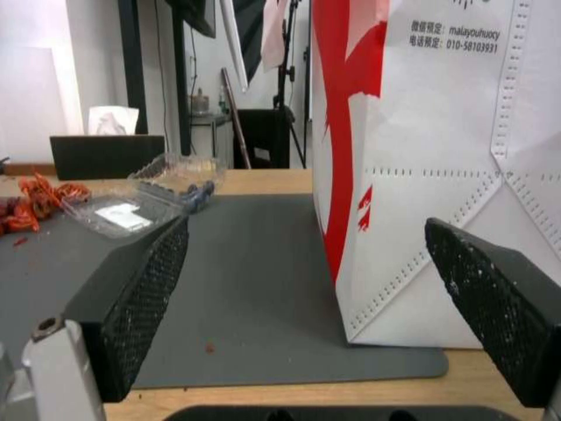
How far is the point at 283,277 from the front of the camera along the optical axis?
0.286m

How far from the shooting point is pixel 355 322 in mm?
190

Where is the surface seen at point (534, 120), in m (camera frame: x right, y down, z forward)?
(0.144, -0.039, 0.160)

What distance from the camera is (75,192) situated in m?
0.491

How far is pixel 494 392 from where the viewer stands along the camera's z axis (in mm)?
167

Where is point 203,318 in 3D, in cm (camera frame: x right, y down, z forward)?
(-6.4, 6.7, 23.7)

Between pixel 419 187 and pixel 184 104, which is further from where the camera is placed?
pixel 184 104

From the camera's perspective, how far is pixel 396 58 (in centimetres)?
15.5

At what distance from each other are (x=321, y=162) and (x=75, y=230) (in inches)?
14.58

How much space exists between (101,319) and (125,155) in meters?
0.716

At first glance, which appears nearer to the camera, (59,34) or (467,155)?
(467,155)

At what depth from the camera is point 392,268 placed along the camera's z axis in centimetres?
18.0

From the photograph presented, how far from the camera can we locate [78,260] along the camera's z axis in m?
0.337

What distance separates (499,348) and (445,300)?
4.38 inches

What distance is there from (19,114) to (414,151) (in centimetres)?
93.9

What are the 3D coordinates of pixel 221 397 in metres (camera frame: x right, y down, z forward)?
(-0.035, 0.083, 0.169)

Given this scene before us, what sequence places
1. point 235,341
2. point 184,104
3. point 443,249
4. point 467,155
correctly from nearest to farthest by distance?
point 443,249 < point 467,155 < point 235,341 < point 184,104

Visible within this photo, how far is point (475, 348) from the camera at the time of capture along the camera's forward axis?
0.639ft

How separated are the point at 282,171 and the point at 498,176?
631 millimetres

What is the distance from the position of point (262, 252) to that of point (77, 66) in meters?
0.713

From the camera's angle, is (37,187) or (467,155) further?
(37,187)

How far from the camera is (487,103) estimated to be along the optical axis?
0.159 m

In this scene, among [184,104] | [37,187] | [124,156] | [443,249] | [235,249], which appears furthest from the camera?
[184,104]
